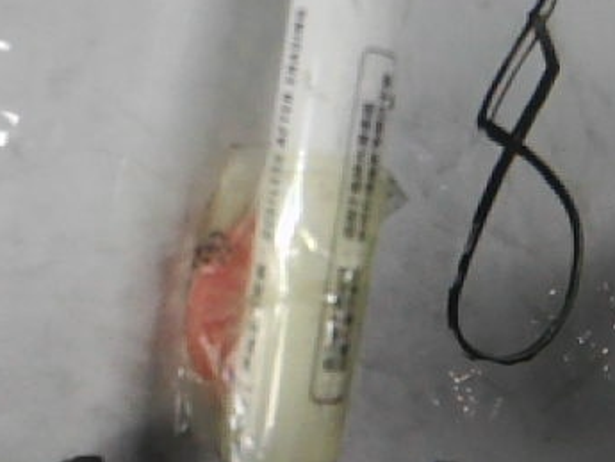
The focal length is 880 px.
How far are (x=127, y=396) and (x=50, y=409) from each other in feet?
0.038

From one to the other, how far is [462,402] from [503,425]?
0.016 m

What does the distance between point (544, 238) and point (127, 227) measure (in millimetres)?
97

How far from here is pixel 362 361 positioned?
156 millimetres

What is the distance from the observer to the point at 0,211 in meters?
0.109

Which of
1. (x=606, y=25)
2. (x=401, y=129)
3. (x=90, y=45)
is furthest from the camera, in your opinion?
(x=606, y=25)

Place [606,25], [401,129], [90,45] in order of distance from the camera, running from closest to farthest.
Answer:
[90,45], [401,129], [606,25]

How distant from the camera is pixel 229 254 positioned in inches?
4.72

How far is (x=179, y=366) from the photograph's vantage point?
131 millimetres

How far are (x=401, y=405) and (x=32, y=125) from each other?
90 mm

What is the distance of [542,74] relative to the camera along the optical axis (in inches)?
6.78

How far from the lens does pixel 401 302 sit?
16.0 cm

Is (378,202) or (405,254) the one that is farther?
(405,254)

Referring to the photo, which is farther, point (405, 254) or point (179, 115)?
point (405, 254)

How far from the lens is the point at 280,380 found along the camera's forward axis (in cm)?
11.0

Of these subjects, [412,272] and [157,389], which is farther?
[412,272]

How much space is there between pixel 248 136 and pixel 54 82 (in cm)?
3.1

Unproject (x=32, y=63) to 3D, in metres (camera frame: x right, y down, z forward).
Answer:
(-0.034, -0.021, 0.108)

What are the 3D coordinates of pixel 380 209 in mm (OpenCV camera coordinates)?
(10, -3, 116)

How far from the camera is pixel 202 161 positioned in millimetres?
127

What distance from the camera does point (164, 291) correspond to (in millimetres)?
127

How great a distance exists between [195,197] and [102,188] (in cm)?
1.5

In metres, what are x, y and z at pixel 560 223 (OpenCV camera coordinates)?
(0.052, -0.001, 0.186)
